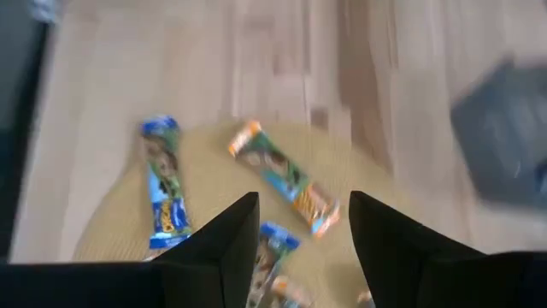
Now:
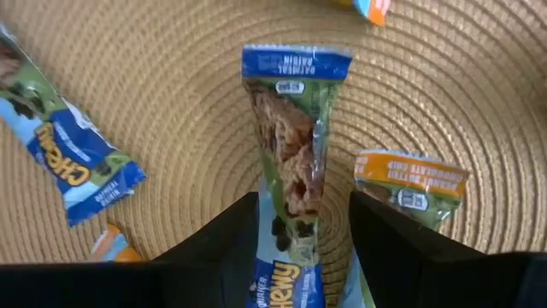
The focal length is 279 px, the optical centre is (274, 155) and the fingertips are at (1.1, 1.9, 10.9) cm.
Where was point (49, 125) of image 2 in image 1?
[171, 201]
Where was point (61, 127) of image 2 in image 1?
[176, 206]
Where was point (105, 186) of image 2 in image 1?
[174, 238]
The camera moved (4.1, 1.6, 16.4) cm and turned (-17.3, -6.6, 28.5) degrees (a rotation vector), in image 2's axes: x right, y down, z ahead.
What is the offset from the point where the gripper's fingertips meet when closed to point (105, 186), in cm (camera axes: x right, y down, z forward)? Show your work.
Same point in image 1: (174, 238)
Lens distortion: small
With the camera's turn undone = (174, 238) rotated by (17.3, 6.6, -28.5) degrees = (240, 180)
Disparity in x = 240 - 105 = 135 px
Pixels from centre = 240 - 274 = -34 px
Depth = (focal length * move right - pixels from centre * move ahead) / disparity = (279 * 4.1 - (-34) * 16.4) / 135 = (1143.9 - (-557.6)) / 135 = 1701.5 / 135 = 12.6 cm
Right of the camera = (x - centre x) * depth / focal length = (105 - 274) * 12.6 / 279 = -7.6 cm
Down from the camera = (y - centre y) * depth / focal length = (186 - 155) * 12.6 / 279 = 1.4 cm
From the fingertips = (right, down, depth) - fingertips = (-7.6, 1.4, 12.6) - (1.1, 1.9, 10.9) = (-8.7, -0.5, 1.7) cm
Would closing now pinch that exact spot? no
